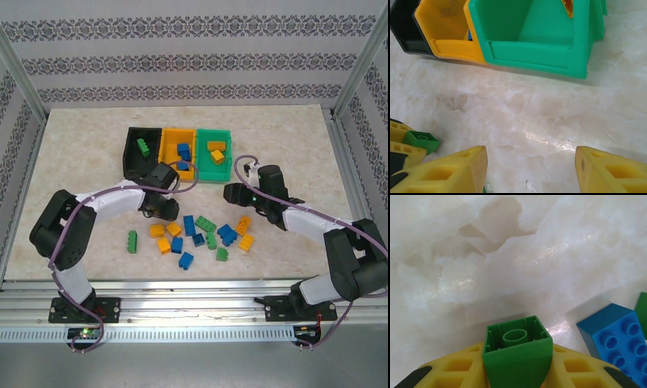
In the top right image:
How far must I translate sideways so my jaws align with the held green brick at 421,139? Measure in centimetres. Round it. Roughly 15 centimetres left.
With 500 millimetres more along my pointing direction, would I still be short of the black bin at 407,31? nope
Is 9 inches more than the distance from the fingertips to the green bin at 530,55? yep
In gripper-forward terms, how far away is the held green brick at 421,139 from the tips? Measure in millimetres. Approximately 108 millimetres.
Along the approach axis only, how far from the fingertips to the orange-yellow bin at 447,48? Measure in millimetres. Approx. 178 millimetres.
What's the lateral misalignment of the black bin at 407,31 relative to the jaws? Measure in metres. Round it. Close to 0.24 metres left.
